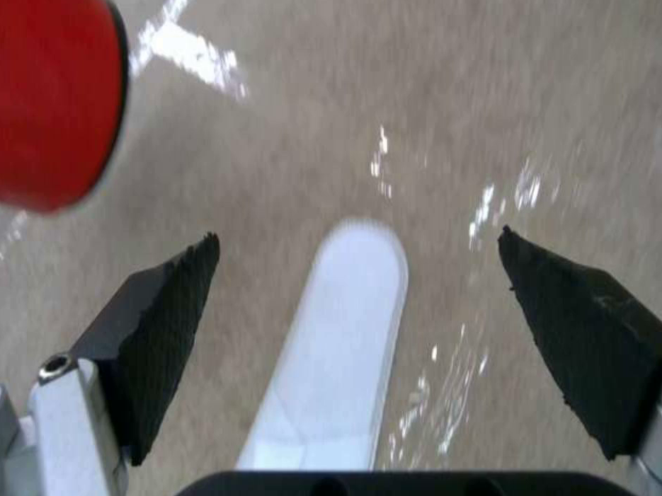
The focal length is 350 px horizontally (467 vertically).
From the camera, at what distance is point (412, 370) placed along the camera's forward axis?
25.5cm

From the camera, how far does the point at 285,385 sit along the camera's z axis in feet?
0.911

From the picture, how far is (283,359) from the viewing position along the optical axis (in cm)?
28.9

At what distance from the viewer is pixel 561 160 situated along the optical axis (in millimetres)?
268

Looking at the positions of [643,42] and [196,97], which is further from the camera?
[196,97]

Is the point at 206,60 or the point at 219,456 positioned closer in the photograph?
the point at 219,456

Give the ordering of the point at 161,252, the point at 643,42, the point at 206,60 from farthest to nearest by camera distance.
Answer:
the point at 206,60 → the point at 161,252 → the point at 643,42

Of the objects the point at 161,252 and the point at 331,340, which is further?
the point at 161,252

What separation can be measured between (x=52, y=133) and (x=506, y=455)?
38.9 cm

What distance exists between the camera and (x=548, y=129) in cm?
28.0

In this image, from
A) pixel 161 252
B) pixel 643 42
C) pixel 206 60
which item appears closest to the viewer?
pixel 643 42

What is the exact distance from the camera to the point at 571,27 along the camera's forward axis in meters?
0.305

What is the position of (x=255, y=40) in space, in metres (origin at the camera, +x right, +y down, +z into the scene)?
(-0.101, -0.211, 0.467)

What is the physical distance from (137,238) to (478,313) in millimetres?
381

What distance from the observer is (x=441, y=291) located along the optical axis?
267mm

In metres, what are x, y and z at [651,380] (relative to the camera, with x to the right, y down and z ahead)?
(0.065, 0.020, 0.069)

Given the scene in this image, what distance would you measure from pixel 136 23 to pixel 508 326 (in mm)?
695

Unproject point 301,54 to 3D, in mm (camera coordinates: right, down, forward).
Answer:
(-35, -178, 423)

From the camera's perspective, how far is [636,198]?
0.241m

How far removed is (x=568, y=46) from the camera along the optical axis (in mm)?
299

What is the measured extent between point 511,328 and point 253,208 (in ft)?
0.833

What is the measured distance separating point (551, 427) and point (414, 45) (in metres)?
0.290

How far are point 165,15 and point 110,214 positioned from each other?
300 mm
